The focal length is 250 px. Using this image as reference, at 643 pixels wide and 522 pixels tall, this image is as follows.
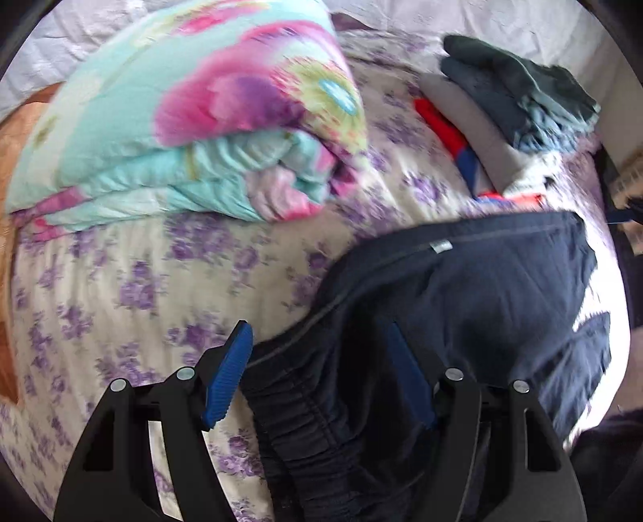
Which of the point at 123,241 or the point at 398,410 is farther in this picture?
the point at 123,241

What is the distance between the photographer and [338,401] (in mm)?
147

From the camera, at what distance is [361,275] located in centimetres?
18.0

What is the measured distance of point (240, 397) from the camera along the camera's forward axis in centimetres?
15.4

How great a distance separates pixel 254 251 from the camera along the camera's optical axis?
0.19m

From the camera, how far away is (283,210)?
0.607 ft

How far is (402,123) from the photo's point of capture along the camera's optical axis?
29.2cm

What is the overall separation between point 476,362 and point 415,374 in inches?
6.37

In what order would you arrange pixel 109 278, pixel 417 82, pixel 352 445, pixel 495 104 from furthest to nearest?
pixel 417 82 → pixel 495 104 → pixel 109 278 → pixel 352 445

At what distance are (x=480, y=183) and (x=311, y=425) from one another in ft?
1.04

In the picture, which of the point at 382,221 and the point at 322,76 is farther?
the point at 382,221

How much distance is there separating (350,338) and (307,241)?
8.5 cm

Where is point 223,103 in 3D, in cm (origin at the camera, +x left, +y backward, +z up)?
(5.9, -12.1, 10.0)

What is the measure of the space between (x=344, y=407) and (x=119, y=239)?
0.24 m

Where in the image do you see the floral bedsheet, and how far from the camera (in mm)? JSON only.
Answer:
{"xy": [121, 281], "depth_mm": 164}

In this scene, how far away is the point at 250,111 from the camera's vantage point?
0.13m

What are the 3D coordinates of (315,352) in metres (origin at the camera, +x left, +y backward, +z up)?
(0.003, -0.153, -0.057)

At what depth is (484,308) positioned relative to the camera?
0.20 meters

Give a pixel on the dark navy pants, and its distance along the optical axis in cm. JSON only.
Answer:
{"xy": [462, 305], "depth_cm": 20.2}
